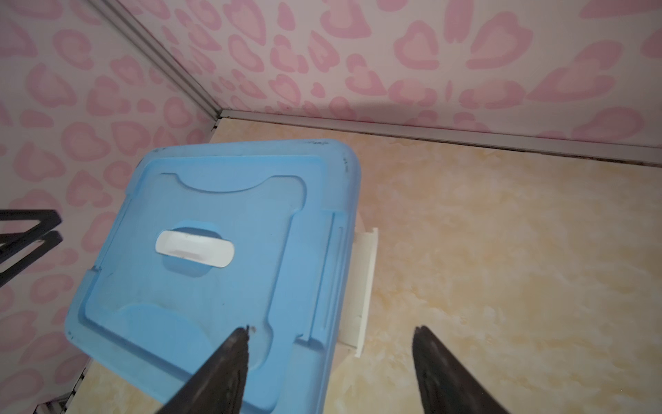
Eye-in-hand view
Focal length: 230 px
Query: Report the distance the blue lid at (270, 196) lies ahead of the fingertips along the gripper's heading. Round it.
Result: 0.15 m
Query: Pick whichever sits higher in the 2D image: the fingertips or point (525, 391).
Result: the fingertips
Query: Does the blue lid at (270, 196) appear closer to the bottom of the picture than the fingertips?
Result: no
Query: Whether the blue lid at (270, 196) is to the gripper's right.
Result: no
